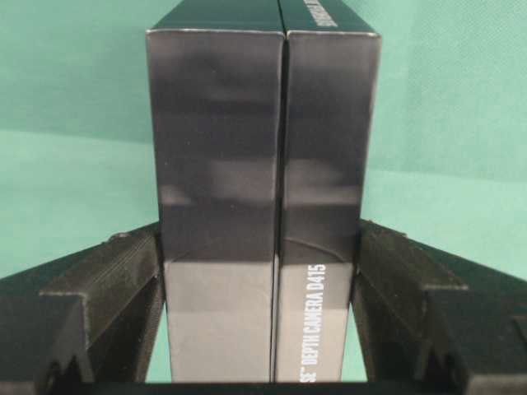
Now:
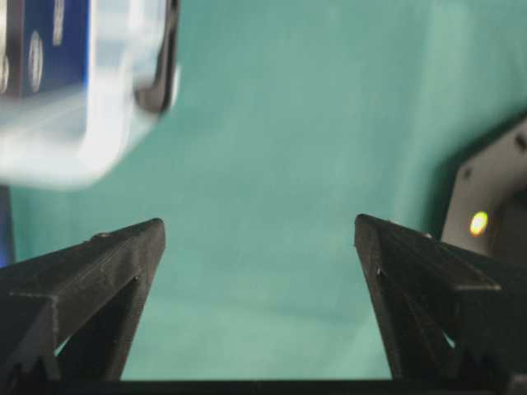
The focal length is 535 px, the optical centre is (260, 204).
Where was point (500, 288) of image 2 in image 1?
on the gripper
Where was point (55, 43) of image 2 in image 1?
out of view
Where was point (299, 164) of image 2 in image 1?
out of view
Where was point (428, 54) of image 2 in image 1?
out of view
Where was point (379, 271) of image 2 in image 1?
on the gripper
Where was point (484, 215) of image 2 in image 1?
out of view
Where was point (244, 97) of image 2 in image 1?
out of view
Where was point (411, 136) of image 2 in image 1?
out of view
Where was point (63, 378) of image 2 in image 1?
on the gripper
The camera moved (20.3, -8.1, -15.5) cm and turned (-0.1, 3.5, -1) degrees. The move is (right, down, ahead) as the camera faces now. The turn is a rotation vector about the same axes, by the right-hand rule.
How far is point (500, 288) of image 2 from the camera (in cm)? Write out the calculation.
Match in image 1: it moves with the camera, so can't triangulate
Estimated depth ≈ 9.4 cm
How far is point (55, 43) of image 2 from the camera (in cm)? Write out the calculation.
Match in image 1: out of view, so can't triangulate
Estimated depth ≈ 28.5 cm
